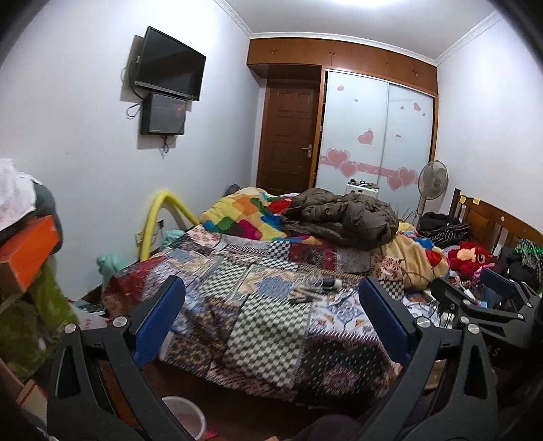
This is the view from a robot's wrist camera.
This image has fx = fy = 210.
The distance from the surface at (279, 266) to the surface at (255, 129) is 2.817 metres.
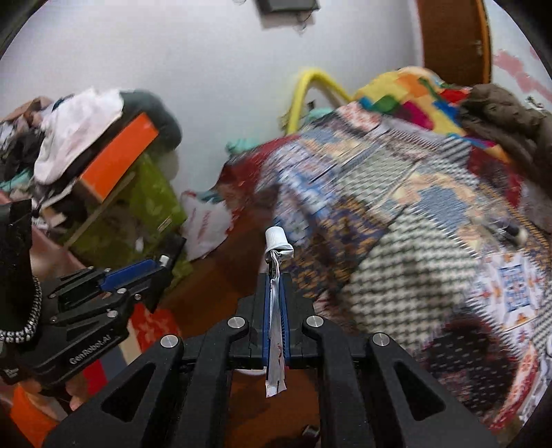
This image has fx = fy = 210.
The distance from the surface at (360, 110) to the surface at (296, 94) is 0.592 metres.
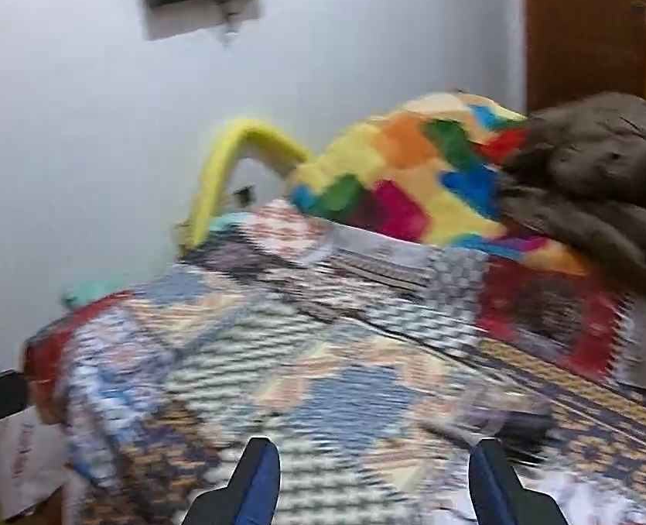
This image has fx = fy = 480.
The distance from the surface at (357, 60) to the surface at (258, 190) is 0.683 metres.
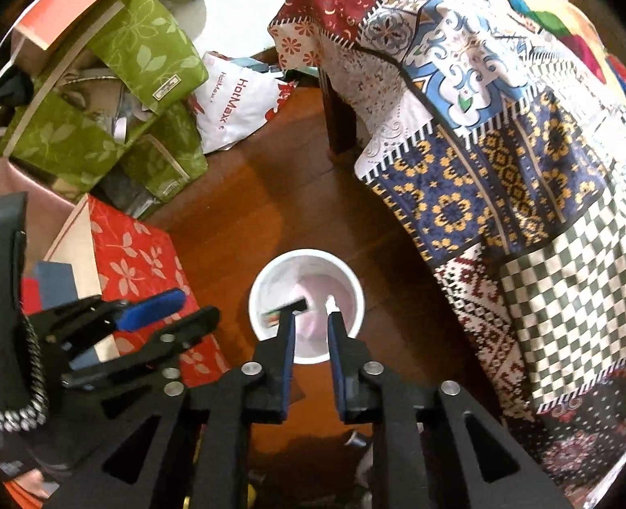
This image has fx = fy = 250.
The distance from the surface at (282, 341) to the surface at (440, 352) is 0.562 metres.
